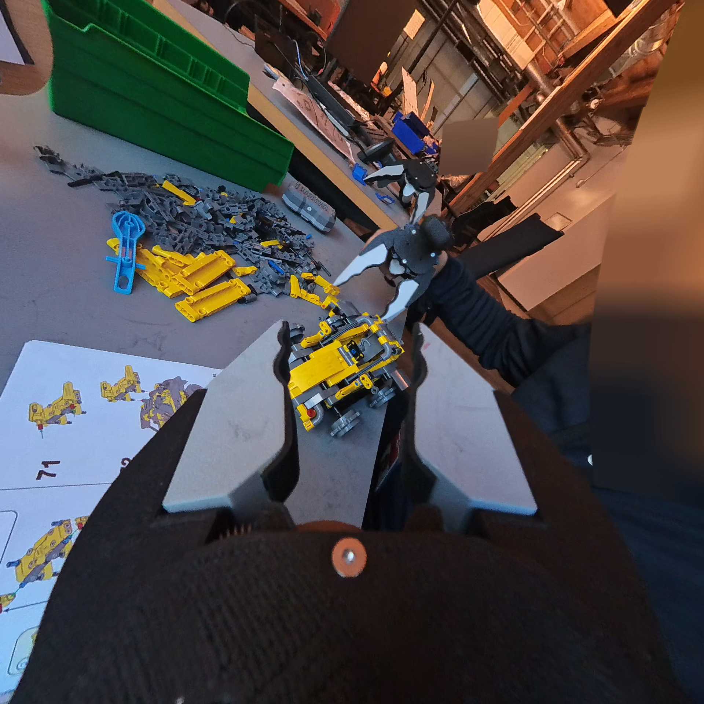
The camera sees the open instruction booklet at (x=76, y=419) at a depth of 188 mm.
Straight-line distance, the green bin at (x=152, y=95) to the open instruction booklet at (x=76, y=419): 385 mm.
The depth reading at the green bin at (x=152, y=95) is 348 mm.
